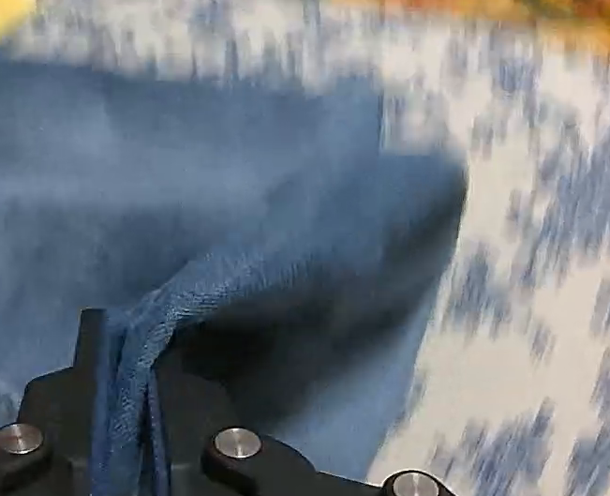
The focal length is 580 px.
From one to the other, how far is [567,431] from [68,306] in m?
0.20

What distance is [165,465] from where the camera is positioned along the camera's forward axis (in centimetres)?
8.1

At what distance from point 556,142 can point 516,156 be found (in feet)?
0.10

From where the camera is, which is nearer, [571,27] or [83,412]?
[83,412]

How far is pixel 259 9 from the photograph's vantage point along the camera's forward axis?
411 millimetres

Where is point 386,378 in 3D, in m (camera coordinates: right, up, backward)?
(0.031, -0.046, -0.202)

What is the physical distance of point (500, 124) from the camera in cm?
31.6

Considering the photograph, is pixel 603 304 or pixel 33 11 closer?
pixel 603 304

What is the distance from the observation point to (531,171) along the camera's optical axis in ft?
0.95

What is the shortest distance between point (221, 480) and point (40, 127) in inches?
9.32

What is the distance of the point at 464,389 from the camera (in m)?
0.21

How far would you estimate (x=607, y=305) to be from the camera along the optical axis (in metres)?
0.24

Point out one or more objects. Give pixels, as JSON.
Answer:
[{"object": "pants", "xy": [138, 192]}]

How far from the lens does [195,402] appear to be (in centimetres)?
9.5

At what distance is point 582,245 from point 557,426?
9.3 cm

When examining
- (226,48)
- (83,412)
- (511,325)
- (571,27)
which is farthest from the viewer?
(571,27)

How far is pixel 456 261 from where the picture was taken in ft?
0.83

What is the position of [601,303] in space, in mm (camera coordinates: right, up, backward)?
(137, -28, -237)
